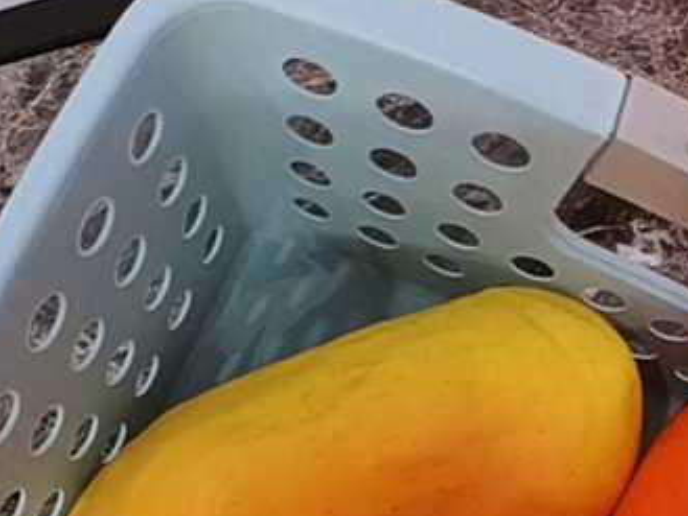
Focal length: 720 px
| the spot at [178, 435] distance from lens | 0.109 m. |
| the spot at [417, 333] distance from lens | 0.117 m. |
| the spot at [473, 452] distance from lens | 0.104 m. |
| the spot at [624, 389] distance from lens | 0.113 m. |
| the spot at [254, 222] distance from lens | 0.156 m. |
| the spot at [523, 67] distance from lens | 0.088 m. |
